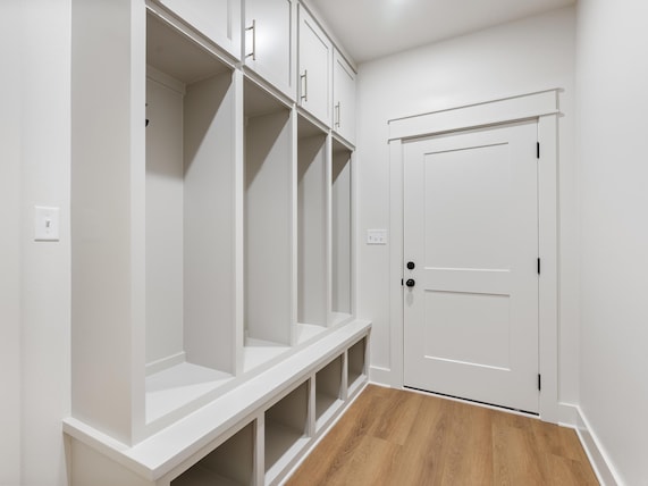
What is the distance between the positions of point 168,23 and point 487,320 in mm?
2533

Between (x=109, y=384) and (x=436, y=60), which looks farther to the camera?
(x=436, y=60)

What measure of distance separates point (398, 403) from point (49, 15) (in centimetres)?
282

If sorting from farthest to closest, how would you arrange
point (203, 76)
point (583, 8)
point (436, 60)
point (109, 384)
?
point (436, 60) > point (583, 8) > point (203, 76) > point (109, 384)

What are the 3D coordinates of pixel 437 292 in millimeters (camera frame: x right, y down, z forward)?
(861, 377, 2585)

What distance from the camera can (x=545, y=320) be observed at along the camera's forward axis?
7.48ft

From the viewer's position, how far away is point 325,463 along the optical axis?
176 cm

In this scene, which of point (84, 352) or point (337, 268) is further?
point (337, 268)

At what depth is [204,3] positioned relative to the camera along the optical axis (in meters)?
1.30

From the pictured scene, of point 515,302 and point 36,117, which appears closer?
point 36,117

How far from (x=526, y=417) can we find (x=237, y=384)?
1.99 meters

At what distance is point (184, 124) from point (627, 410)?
2.37 meters

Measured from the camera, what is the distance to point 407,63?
2679 millimetres

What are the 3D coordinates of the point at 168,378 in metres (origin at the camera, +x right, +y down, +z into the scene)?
(-0.69, 0.60, 1.45)

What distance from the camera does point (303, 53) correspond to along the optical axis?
2029 millimetres

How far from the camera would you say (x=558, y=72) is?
226 cm

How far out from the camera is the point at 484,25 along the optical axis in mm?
2410

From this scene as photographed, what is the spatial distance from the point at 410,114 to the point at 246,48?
1535 mm

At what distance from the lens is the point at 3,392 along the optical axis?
3.49 ft

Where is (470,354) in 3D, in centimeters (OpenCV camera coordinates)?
(107, 82, 249)

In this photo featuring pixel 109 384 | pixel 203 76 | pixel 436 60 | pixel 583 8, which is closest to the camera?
pixel 109 384

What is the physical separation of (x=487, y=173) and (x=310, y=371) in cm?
184

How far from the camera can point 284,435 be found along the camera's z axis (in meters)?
1.88
